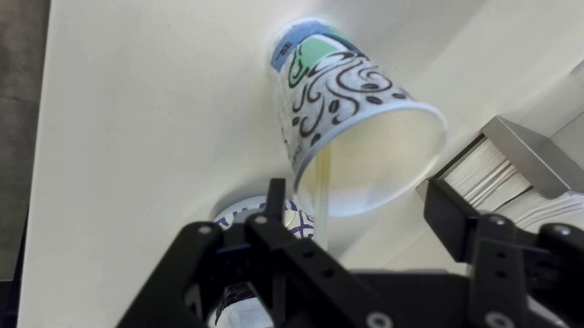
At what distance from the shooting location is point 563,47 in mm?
336

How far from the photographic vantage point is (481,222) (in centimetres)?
12.0

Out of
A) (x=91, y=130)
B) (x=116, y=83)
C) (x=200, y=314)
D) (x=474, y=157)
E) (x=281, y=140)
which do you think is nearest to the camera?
(x=200, y=314)

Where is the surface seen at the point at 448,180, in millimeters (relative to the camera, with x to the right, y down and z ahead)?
(205, 20, 445)

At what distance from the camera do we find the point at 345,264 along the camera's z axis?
0.63 meters

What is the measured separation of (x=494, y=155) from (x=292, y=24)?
1.009 feet

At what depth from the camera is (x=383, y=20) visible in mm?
243

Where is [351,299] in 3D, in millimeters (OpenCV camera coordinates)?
(13, 30, 74)

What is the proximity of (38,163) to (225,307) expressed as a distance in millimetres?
282

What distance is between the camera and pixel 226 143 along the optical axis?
0.29 meters

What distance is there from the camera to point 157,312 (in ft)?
0.26

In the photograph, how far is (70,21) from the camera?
0.590 ft

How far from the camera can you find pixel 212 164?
30.0cm

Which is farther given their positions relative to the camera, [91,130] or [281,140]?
[281,140]

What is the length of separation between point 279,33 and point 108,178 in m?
0.18

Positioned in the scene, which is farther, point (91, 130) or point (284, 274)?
point (91, 130)
